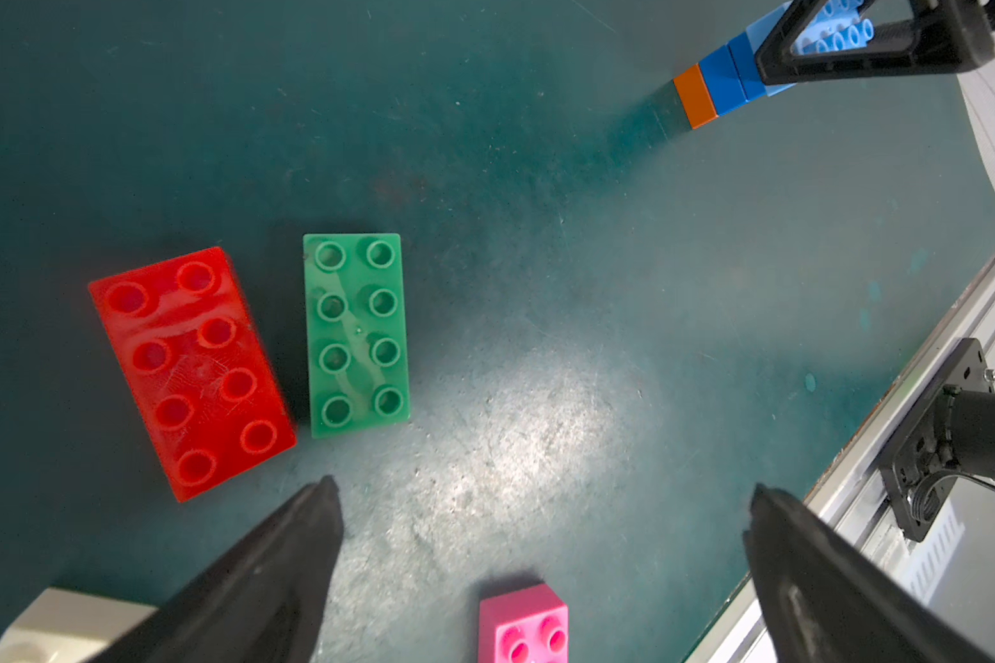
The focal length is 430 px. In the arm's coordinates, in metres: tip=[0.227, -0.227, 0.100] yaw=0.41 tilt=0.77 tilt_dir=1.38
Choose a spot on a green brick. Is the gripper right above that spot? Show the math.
Green brick: at (356, 331)
Spot straight below the gripper: (440, 438)
Gap right in the image: about -0.035 m
Gap up in the image: about 0.040 m
Image right, in the arm's axes = (cos(yaw), sin(yaw)) = (cos(0.41), sin(0.41)) = (0.917, 0.399)
Image up, in the arm's axes = (-sin(yaw), cos(yaw)) = (-0.399, 0.917)
Move = gap right * image right + gap up * image up = -0.035 * (0.917, 0.399) + 0.040 * (-0.399, 0.917) = (-0.048, 0.023) m
New position = tip + move = (0.227, -0.227) + (-0.048, 0.023) = (0.179, -0.204) m
Length of the move = sqrt((-0.048)^2 + 0.023^2) = 0.053 m
Lined up (within 0.02 m)? 0.053 >= 0.02, so no
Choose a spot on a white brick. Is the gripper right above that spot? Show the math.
White brick: at (64, 626)
Spot straight below the gripper: (440, 438)
Gap right in the image: about -0.100 m
Gap up in the image: about -0.032 m
Image right, in the arm's axes = (cos(yaw), sin(yaw)) = (cos(0.41), sin(0.41)) = (0.917, 0.399)
Image up, in the arm's axes = (-sin(yaw), cos(yaw)) = (-0.399, 0.917)
Move = gap right * image right + gap up * image up = -0.100 * (0.917, 0.399) + (-0.032) * (-0.399, 0.917) = (-0.079, -0.069) m
New position = tip + move = (0.227, -0.227) + (-0.079, -0.069) = (0.148, -0.296) m
Length of the move = sqrt((-0.079)^2 + (-0.069)^2) = 0.105 m
Lined up (within 0.02 m)? 0.105 >= 0.02, so no
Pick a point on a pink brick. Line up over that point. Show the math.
Pink brick: at (523, 626)
Spot straight below the gripper: (440, 438)
Gap right in the image: about 0.028 m
Gap up in the image: about -0.063 m
Image right, in the arm's axes = (cos(yaw), sin(yaw)) = (cos(0.41), sin(0.41)) = (0.917, 0.399)
Image up, in the arm's axes = (-sin(yaw), cos(yaw)) = (-0.399, 0.917)
Move = gap right * image right + gap up * image up = 0.028 * (0.917, 0.399) + (-0.063) * (-0.399, 0.917) = (0.051, -0.047) m
New position = tip + move = (0.227, -0.227) + (0.051, -0.047) = (0.278, -0.274) m
Length of the move = sqrt(0.051^2 + (-0.047)^2) = 0.069 m
Lined up before the move (within 0.02 m)? 0.069 >= 0.02, so no
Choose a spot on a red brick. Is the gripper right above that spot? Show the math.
Red brick: at (193, 370)
Spot straight below the gripper: (440, 438)
Gap right in the image: about -0.078 m
Gap up in the image: about 0.029 m
Image right, in the arm's axes = (cos(yaw), sin(yaw)) = (cos(0.41), sin(0.41)) = (0.917, 0.399)
Image up, in the arm's axes = (-sin(yaw), cos(yaw)) = (-0.399, 0.917)
Move = gap right * image right + gap up * image up = -0.078 * (0.917, 0.399) + 0.029 * (-0.399, 0.917) = (-0.083, -0.005) m
New position = tip + move = (0.227, -0.227) + (-0.083, -0.005) = (0.144, -0.232) m
Length of the move = sqrt((-0.083)^2 + (-0.005)^2) = 0.083 m
Lined up (within 0.02 m)? 0.083 >= 0.02, so no
